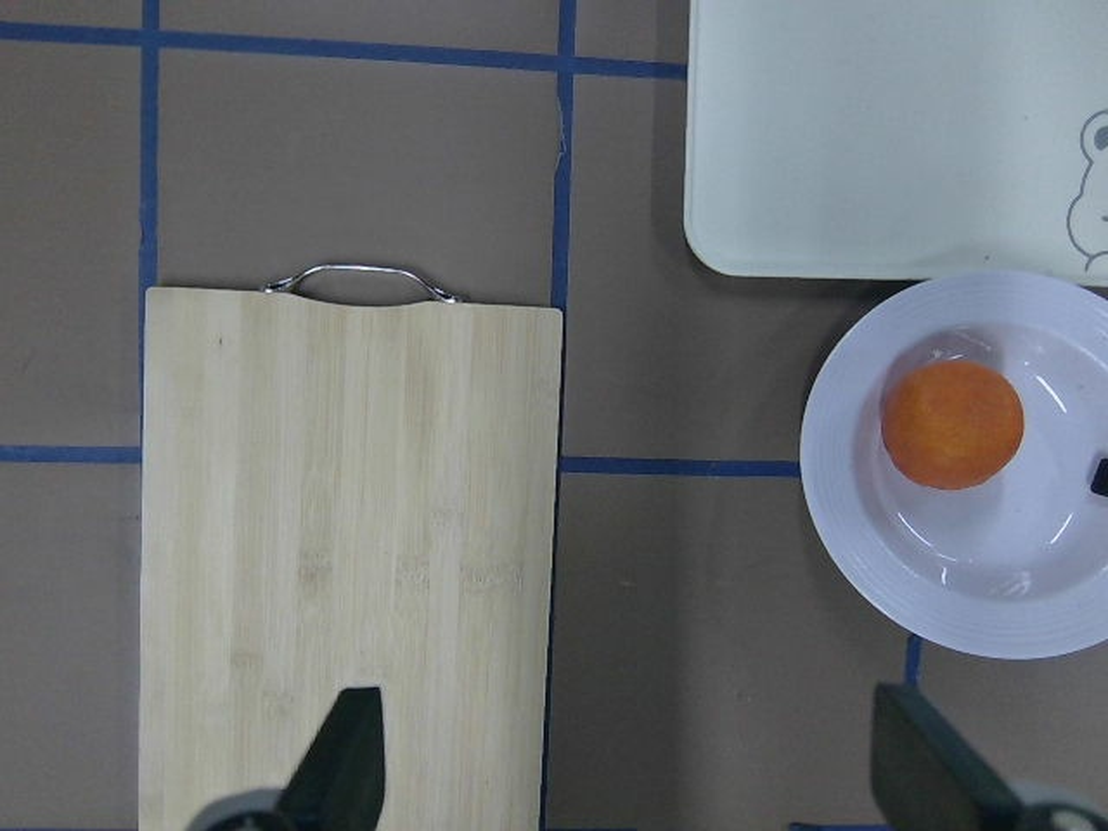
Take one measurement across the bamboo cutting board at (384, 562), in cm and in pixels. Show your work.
Actual size ~ 24.3 cm
Opposite edges: (142, 558), (550, 566)
Size in pixels = sqrt((550 - 142)**2 + (566 - 558)**2) = 408 px
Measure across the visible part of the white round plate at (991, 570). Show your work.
Actual size ~ 23.2 cm
Opposite edges: (953, 277), (953, 648)
Size in pixels = 648 - 277 = 371 px
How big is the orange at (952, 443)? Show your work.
Actual size ~ 7.6 cm
Opposite edges: (952, 360), (952, 489)
Size in pixels = 489 - 360 = 129 px
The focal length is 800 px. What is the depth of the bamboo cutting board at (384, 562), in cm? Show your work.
Depth = focal length * actual size / size in pixels = 800 * 24.3 / 408 = 47.6 cm
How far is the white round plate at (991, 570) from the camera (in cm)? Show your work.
Depth = focal length * actual size / size in pixels = 800 * 23.2 / 371 = 50.0 cm
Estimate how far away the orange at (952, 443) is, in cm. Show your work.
Depth = focal length * actual size / size in pixels = 800 * 7.6 / 129 = 47.1 cm
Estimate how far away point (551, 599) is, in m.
0.504
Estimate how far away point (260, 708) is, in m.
0.487
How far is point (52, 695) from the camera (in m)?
0.487
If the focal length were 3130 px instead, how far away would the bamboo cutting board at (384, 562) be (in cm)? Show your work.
Depth = focal length * actual size / size in pixels = 3130 * 24.3 / 408 = 186.4 cm
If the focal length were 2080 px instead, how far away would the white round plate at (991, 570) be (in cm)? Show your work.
Depth = focal length * actual size / size in pixels = 2080 * 23.2 / 371 = 130.1 cm
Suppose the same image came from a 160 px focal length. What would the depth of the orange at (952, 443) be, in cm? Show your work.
Depth = focal length * actual size / size in pixels = 160 * 7.6 / 129 = 9.4 cm
